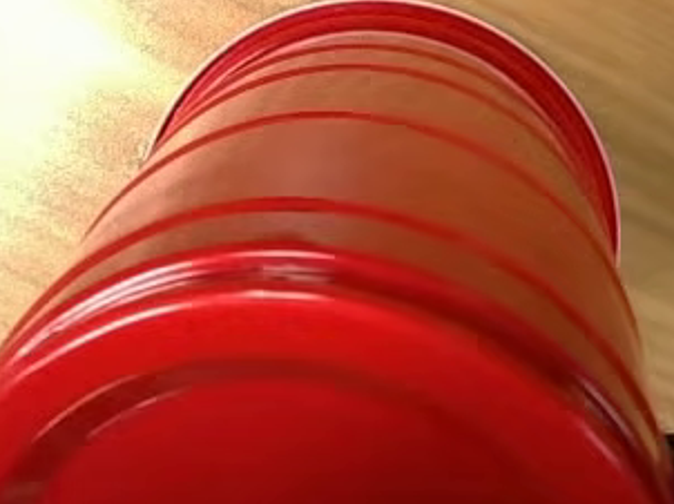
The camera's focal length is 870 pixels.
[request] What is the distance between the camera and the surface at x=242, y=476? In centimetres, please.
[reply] 7.3 cm
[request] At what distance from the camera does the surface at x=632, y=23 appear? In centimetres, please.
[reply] 16.2 cm
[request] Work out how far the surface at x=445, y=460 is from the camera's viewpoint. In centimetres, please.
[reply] 7.1 cm
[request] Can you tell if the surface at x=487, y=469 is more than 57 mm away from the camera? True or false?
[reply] True
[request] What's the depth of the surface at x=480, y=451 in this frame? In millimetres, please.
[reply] 71 mm
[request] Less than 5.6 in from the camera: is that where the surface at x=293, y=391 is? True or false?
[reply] True
